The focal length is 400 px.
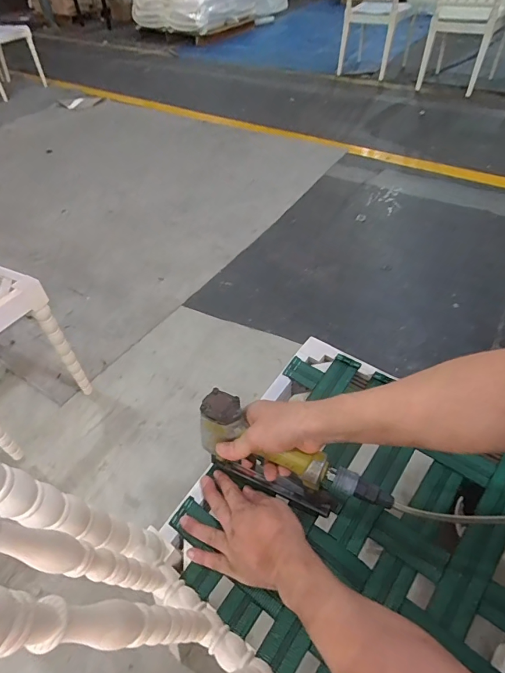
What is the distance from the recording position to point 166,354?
1.324 metres

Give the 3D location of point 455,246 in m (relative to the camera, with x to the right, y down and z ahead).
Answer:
(0.830, -0.368, 1.651)

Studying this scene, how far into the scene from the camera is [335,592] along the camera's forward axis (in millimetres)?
399

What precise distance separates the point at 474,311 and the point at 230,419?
120.0 cm

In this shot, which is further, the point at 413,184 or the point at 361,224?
the point at 413,184

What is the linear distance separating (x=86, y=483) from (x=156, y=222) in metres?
1.366

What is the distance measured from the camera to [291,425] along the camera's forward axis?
459 millimetres

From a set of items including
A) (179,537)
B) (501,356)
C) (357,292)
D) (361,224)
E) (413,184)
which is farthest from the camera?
(413,184)

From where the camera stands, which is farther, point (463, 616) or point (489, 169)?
point (489, 169)

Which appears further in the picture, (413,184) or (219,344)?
(413,184)

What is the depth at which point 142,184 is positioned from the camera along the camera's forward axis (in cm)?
204.8

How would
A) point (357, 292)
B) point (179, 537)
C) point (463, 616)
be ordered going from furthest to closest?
1. point (357, 292)
2. point (179, 537)
3. point (463, 616)

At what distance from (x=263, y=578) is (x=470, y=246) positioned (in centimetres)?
159.1

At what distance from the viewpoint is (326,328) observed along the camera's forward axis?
4.419 feet

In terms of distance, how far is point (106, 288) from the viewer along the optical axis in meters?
1.597

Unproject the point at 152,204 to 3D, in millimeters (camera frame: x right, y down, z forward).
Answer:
(-500, -657, 2012)

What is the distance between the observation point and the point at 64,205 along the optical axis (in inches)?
78.91

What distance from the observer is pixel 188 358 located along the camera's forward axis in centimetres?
130.5

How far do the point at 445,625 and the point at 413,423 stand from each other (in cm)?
24.2

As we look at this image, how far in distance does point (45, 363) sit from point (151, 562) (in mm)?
1086

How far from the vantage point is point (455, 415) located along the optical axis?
39.0 centimetres

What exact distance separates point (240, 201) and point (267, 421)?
1.743 m

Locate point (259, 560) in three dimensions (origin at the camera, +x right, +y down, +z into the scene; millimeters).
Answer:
(8, 267, 481)
